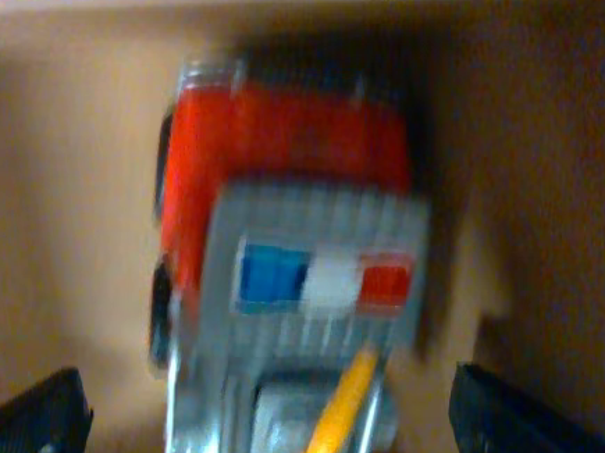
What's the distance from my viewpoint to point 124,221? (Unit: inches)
5.3 inches
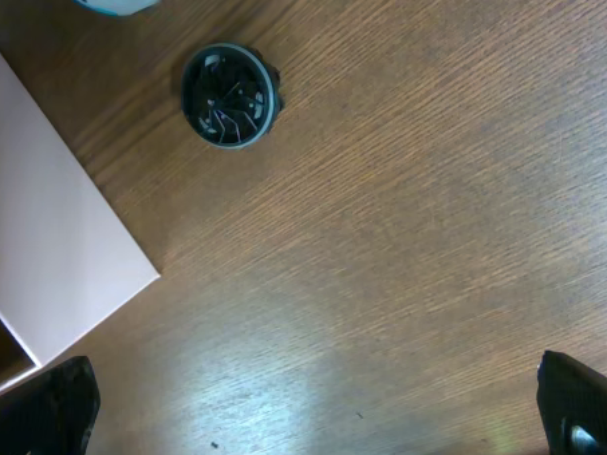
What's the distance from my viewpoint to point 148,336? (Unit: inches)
13.2 inches
